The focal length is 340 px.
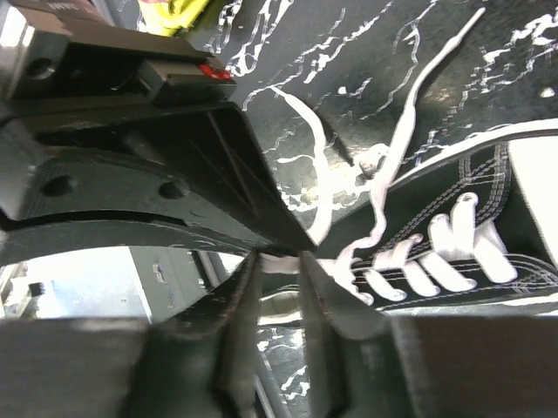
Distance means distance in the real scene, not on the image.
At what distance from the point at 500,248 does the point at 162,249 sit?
359 mm

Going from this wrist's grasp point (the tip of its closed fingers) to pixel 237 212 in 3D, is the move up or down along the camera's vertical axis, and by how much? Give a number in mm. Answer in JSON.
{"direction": "up", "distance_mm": 19}

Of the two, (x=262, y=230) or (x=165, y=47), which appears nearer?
(x=165, y=47)

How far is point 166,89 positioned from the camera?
11.4cm

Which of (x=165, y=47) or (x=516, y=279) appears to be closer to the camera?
(x=165, y=47)

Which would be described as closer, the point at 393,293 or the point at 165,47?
the point at 165,47

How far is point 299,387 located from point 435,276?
19.5 cm

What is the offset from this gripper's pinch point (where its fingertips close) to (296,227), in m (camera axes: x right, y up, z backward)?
(0.009, 0.012, -0.013)

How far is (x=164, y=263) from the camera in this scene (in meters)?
0.416

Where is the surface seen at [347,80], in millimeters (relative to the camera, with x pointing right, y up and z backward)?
(48, 99, -254)

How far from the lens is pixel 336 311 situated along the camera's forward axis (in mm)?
81

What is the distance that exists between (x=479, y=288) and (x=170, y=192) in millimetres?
149

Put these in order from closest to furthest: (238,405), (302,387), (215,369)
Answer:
(215,369) → (238,405) → (302,387)

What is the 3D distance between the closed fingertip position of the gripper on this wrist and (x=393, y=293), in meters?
0.067

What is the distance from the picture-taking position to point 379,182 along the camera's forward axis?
0.796ft

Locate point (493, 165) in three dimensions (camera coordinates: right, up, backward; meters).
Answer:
(0.104, 0.023, -0.166)

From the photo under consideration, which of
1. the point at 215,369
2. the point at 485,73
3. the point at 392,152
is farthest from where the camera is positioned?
the point at 392,152

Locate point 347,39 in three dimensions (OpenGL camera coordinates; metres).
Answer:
(0.048, 0.128, -0.251)

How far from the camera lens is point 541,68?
18.2 cm

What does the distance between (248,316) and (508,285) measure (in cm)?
13.5

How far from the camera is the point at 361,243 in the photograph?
0.690ft

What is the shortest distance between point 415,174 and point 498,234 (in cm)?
5.9

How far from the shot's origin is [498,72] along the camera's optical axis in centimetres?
19.4

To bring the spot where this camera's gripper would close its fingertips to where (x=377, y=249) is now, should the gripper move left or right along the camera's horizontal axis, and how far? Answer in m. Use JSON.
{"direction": "right", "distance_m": 0.058}

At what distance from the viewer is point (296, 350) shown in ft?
0.988

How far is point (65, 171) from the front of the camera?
0.264ft

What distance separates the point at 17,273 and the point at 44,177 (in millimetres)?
923
